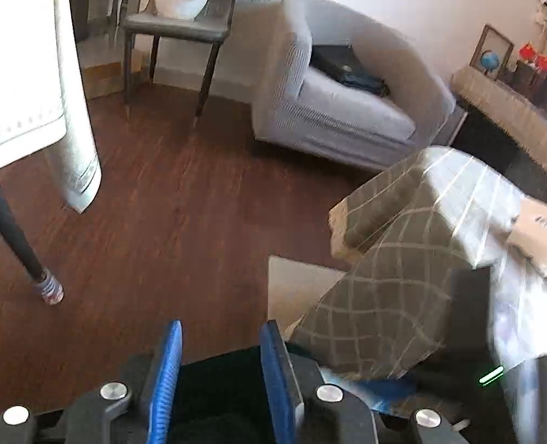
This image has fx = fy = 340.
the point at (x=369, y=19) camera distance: 1.38 m.
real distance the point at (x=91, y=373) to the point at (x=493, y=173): 0.86 m.
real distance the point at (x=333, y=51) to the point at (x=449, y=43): 0.76 m.
